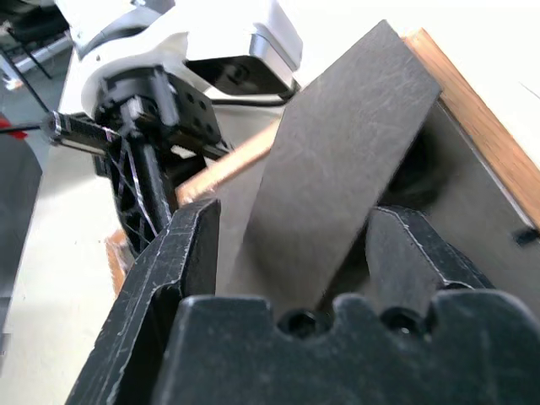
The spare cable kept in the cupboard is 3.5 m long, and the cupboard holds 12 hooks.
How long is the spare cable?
The spare cable is 3.5 m long.

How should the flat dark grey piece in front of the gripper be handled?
Grip it gently but firmly by its sides so that it doesn't slip or get scratched.

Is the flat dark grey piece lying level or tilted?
It is tilted at an angle.

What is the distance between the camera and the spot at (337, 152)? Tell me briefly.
10.3 centimeters, roughly.

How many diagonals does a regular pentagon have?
Five diagonals

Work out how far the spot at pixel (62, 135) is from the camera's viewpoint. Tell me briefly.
Maybe 12.7 centimeters.

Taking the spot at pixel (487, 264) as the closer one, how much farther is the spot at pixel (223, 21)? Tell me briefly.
2.7 centimeters more distance.

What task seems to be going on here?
Robotic handling of a flat panel

